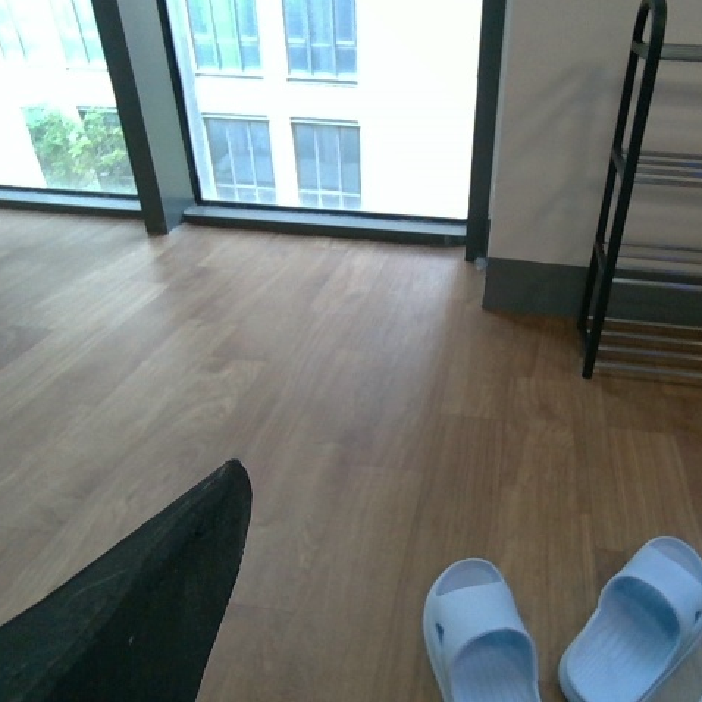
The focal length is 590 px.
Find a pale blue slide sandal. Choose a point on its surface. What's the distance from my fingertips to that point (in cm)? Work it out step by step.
Where the fingertips would meet: at (480, 480), depth ≈ 10.2 cm
Pale blue slide sandal: at (480, 649), depth ≈ 56.4 cm
Forward = object depth - fingertip depth = 56.4 - 10.2 = 46.2 cm
Right of the fingertips ≈ 4.1 cm
Down from the fingertips ≈ 26.1 cm
Straight-line distance = √(forward² + right² + down²) = √(46.2² + 4.1² + 26.1²) = 53.2 cm
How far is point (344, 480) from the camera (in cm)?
80.9
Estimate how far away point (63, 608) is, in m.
0.065
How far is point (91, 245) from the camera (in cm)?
152.9
